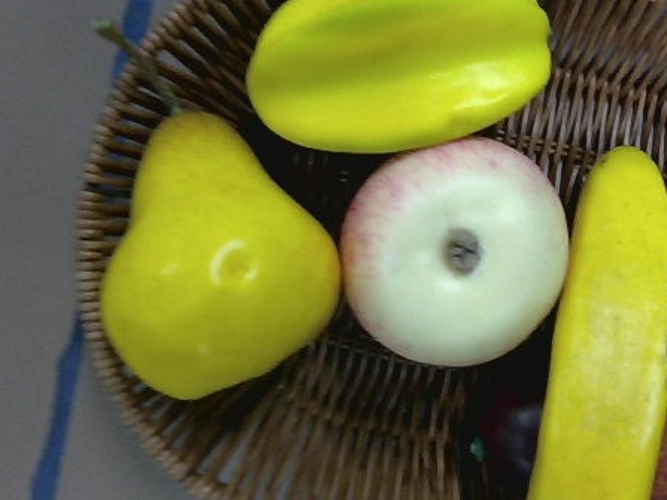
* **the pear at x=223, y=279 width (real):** 68mm.
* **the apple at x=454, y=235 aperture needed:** 75mm.
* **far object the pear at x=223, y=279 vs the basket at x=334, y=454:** The basket.
